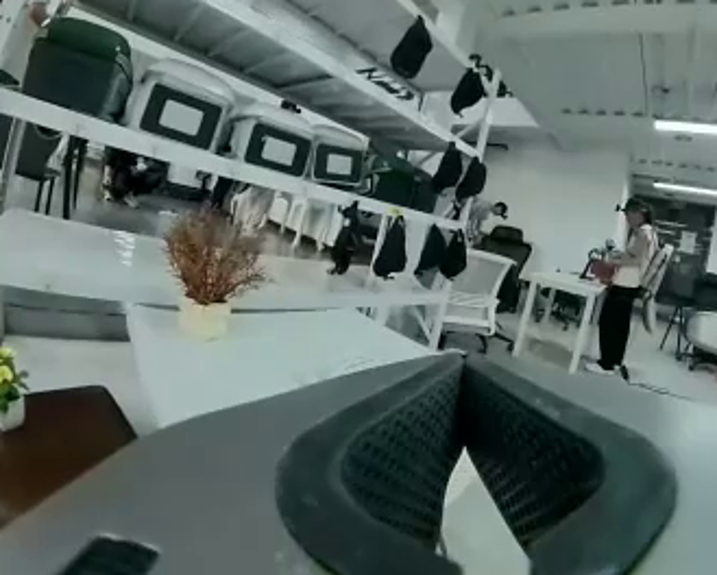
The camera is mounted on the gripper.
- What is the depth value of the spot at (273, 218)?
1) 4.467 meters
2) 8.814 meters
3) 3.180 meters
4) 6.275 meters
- 1)
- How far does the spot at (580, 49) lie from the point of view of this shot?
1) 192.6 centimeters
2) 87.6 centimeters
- 1)
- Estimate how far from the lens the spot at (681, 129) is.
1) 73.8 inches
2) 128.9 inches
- 1)
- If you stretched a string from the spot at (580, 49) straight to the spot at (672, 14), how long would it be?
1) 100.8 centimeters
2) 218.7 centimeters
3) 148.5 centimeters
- 1)
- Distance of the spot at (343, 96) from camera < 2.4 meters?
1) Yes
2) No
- 1)
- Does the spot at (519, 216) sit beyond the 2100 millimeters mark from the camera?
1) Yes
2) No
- 1)
